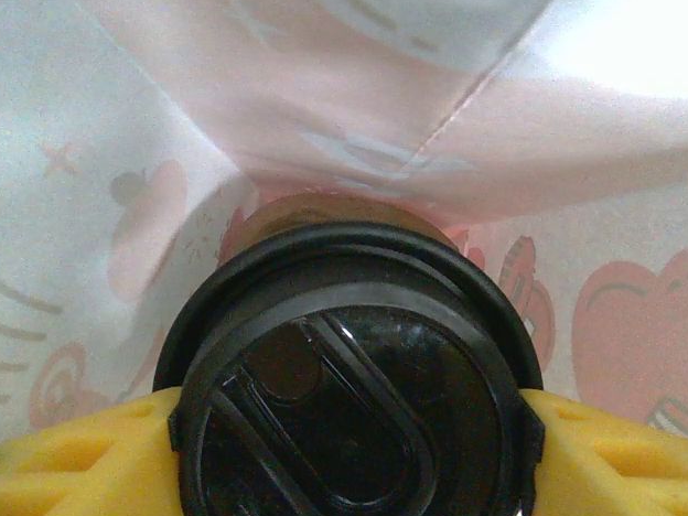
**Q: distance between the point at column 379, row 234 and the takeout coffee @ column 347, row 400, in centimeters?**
about 3.3 cm

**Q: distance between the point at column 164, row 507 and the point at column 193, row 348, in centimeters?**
about 3.0 cm

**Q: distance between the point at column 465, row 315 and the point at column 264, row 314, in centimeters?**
about 3.7 cm

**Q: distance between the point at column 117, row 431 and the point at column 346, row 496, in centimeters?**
about 4.3 cm

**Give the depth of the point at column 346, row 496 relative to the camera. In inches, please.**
about 3.2 in

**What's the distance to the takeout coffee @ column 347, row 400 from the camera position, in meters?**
about 0.081 m

